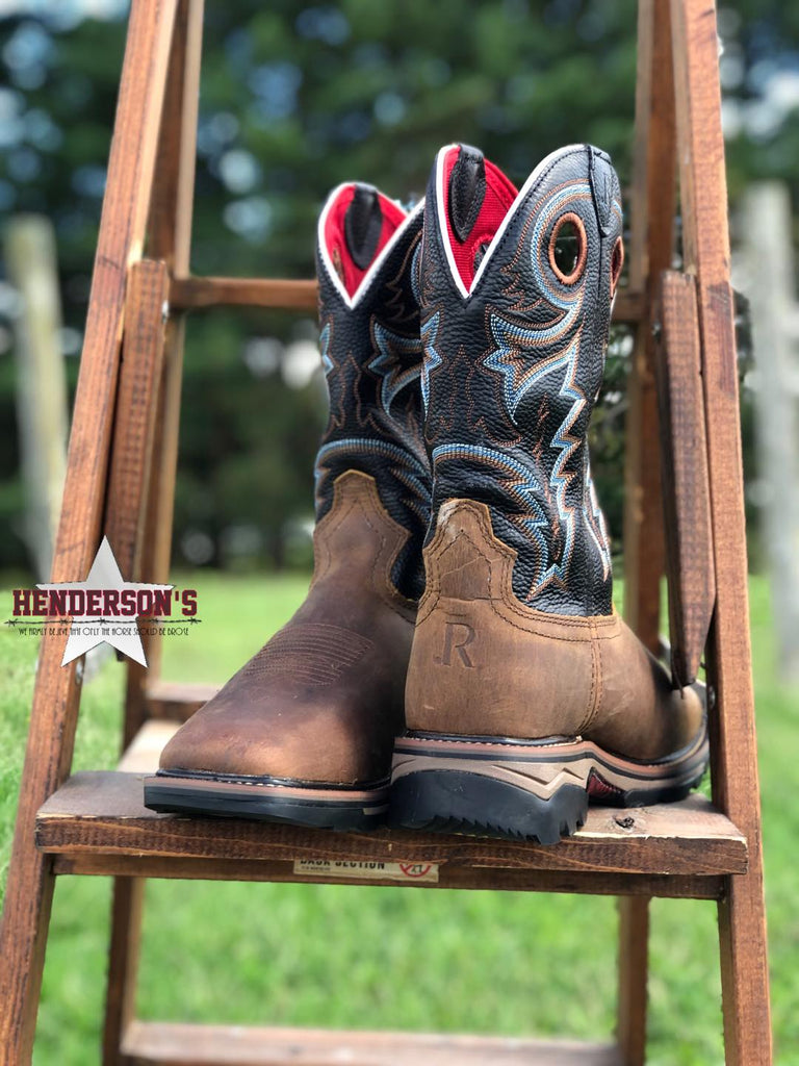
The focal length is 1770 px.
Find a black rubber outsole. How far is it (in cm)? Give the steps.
Position in the image: (503, 806)
Endpoints: (392, 804), (684, 797)
Size in the image = √((684 - 392)² + (804 - 797)²) = 292 px
Actual size ≈ 14.2 cm
Depth = focal length · actual size / size in the image = 1770 · 14.2 / 292 = 86.1 cm
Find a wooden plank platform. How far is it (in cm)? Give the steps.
Position in the image: (462, 860)
Endpoints: (36, 823), (745, 866)
Size in the image = √((745 - 36)² + (866 - 823)²) = 710 px
Actual size ≈ 35.6 cm
Depth = focal length · actual size / size in the image = 1770 · 35.6 / 710 = 88.7 cm
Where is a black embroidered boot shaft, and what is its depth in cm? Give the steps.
Position in the image: (524, 359)
Endpoints: (492, 165), (540, 609)
Size in the image = √((540 - 492)² + (609 - 165)²) = 447 px
Actual size ≈ 23.0 cm
Depth = focal length · actual size / size in the image = 1770 · 23.0 / 447 = 91.1 cm
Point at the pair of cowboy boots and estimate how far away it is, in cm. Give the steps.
Position in the image: (454, 539)
Endpoints: (416, 828), (496, 172)
Size in the image = √((496 - 416)² + (828 - 172)²) = 661 px
Actual size ≈ 34.0 cm
Depth = focal length · actual size / size in the image = 1770 · 34.0 / 661 = 91.0 cm
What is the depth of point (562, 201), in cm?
90.2
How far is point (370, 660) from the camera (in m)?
0.950
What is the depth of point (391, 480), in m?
1.017
